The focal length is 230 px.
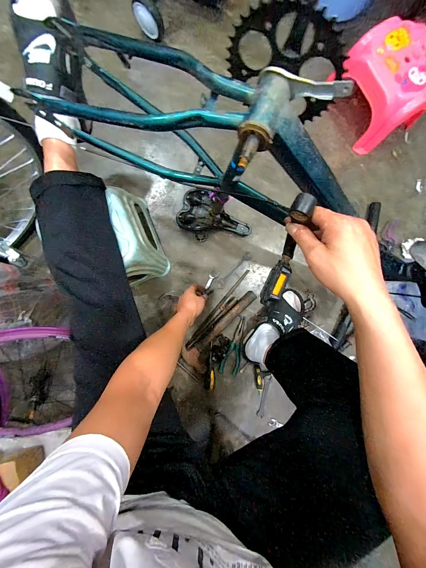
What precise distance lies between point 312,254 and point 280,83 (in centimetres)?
19.6

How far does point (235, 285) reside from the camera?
781mm

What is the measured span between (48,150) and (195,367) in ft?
2.262

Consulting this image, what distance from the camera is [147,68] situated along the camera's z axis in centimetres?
79.5

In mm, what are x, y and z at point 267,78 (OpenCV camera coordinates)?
(64, -238, 265)

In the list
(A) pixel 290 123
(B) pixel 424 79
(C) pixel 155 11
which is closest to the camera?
(A) pixel 290 123

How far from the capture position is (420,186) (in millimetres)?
800

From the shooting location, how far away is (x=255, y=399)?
775 millimetres

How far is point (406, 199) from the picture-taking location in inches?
31.65

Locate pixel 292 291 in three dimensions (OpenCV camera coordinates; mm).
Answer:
(263, 24, 755)

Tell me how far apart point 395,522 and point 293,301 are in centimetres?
55.4

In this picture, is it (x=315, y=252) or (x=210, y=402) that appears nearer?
(x=315, y=252)

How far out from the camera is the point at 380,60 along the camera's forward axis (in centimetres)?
63.6

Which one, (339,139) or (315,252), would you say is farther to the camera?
(339,139)

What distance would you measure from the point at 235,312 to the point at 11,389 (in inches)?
27.75

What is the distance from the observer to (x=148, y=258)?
0.627 metres

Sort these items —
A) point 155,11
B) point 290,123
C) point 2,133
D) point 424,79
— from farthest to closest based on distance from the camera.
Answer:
point 155,11 > point 424,79 > point 2,133 > point 290,123

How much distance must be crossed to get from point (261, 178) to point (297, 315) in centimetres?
48.1

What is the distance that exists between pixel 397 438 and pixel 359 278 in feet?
0.536

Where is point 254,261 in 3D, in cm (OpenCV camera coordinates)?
(14.5, -8.0, 79.8)

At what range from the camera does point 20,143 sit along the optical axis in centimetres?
53.3

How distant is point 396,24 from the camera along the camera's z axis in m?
0.623
